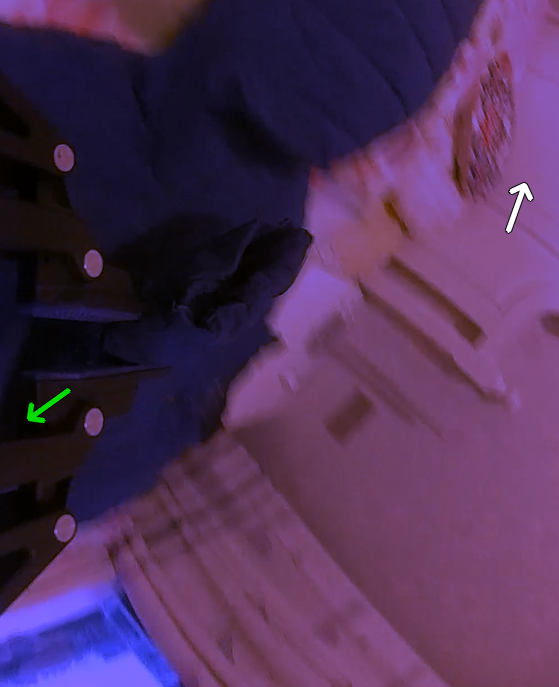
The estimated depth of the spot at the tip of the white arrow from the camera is seventy-four centimetres.
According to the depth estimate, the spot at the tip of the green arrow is six centimetres from the camera.
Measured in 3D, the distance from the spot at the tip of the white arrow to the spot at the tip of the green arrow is one hundred thirteen centimetres.
